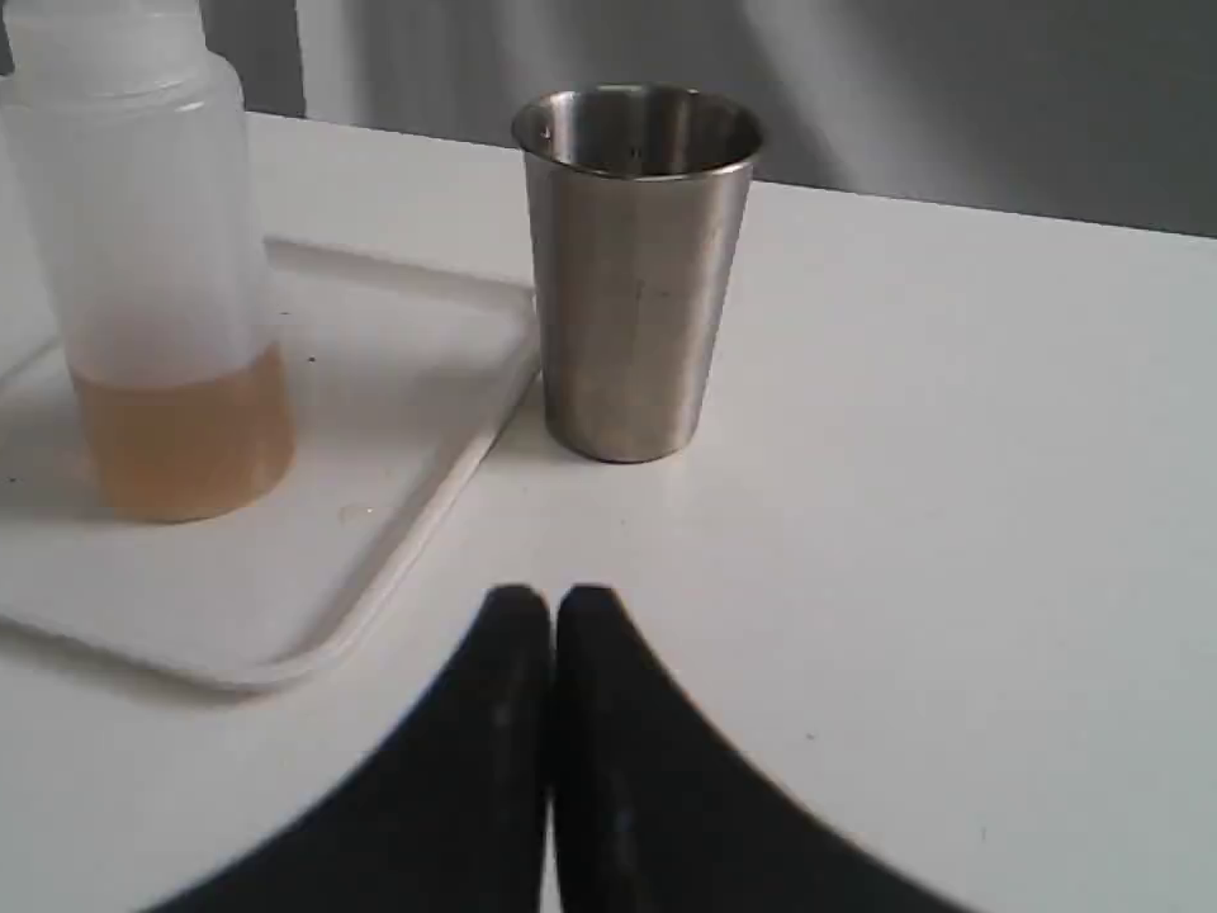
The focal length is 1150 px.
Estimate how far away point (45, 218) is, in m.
0.339
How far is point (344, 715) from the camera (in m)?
0.335
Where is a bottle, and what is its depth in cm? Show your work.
Position in the image: (119, 97)
Opposite edges: (44, 269), (259, 235)
Size in the image = √((259 − 44)² + (269 − 235)²) = 218 px
Real size ≈ 6.5 cm
Depth = focal length × real size / size in the image = 1150 × 6.5 / 218 = 34.3 cm
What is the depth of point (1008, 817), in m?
0.312
